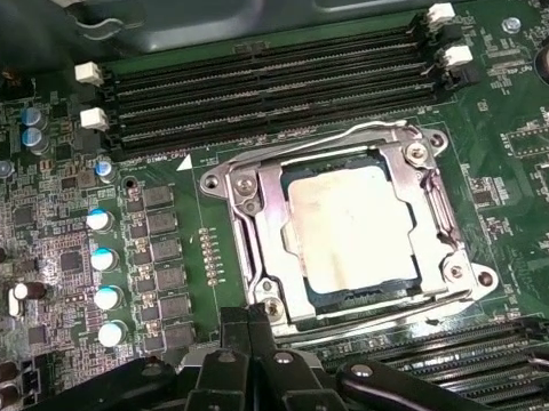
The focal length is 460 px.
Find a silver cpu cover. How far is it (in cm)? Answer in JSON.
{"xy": [343, 219], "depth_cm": 16.8}
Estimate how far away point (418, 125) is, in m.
0.189
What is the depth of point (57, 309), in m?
0.167
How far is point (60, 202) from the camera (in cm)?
17.9
